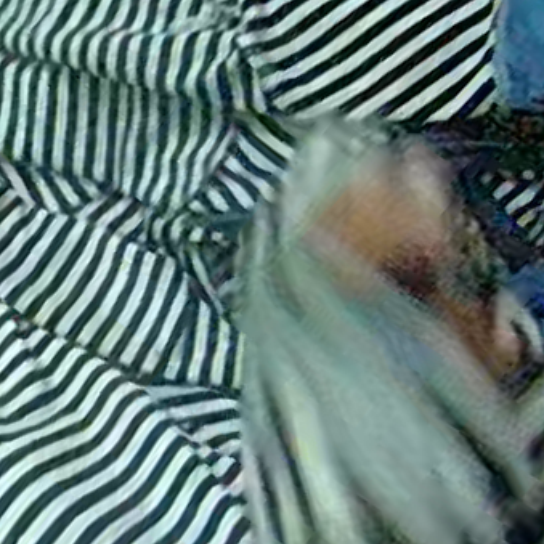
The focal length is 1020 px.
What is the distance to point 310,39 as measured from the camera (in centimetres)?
58.2

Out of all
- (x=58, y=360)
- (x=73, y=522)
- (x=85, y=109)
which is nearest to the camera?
(x=73, y=522)

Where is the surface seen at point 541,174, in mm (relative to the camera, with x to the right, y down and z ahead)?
(159, -59, 617)

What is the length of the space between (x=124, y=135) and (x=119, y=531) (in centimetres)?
26.2

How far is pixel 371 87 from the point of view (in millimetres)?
577

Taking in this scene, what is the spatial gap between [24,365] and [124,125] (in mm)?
165

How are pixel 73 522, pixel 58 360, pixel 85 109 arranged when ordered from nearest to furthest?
pixel 73 522
pixel 58 360
pixel 85 109

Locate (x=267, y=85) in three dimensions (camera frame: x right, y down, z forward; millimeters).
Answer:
(-3, -103, 562)

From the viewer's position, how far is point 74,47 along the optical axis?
60.7cm

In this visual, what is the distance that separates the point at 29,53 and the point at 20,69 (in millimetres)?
18

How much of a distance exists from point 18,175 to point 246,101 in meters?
0.172

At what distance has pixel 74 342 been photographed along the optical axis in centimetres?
58.3

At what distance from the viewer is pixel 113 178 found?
64.5cm

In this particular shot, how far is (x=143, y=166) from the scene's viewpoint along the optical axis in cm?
62.6

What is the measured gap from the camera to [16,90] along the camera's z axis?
641 millimetres

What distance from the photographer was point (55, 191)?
65.1 centimetres

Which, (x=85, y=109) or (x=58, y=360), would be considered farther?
(x=85, y=109)

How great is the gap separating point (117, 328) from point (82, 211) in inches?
3.74

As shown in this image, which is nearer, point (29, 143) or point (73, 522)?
point (73, 522)

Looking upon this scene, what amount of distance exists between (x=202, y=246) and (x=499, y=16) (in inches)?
8.52

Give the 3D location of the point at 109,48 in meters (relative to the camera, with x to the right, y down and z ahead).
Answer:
(-0.097, -0.134, 0.598)

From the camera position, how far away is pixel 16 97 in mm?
642
